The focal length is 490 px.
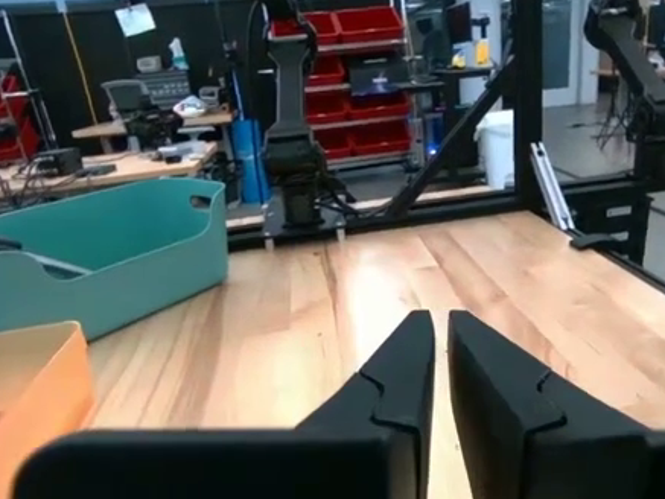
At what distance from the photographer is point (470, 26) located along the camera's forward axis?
164.70 inches

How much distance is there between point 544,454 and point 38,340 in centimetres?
47.2

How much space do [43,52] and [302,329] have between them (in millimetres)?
5367

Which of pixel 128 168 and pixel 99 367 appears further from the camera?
pixel 128 168

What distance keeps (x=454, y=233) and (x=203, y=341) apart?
1.276ft

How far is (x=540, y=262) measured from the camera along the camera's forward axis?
1.896ft

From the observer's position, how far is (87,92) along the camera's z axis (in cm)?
495.6

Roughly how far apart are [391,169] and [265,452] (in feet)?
17.115

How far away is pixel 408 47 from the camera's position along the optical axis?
4630mm

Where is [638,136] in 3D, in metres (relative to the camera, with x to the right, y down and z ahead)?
(0.518, -0.193, 0.775)

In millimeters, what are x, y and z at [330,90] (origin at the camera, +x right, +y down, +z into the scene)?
(-3, -1550, 4847)

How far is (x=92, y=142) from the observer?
5031mm

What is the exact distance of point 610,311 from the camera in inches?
17.79

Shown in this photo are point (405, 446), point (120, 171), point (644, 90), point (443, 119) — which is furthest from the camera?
point (443, 119)

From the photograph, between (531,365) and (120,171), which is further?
(120,171)

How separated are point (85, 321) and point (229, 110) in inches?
175.77

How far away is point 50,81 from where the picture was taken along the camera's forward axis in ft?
16.076

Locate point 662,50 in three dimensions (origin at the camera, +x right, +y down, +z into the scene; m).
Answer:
(3.775, -2.286, 5.179)

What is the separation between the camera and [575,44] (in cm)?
465.6

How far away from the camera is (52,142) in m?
5.024

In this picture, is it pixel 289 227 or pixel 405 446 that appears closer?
pixel 405 446

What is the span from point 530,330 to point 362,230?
0.375m

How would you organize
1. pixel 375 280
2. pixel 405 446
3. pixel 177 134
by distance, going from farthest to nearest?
pixel 177 134, pixel 375 280, pixel 405 446
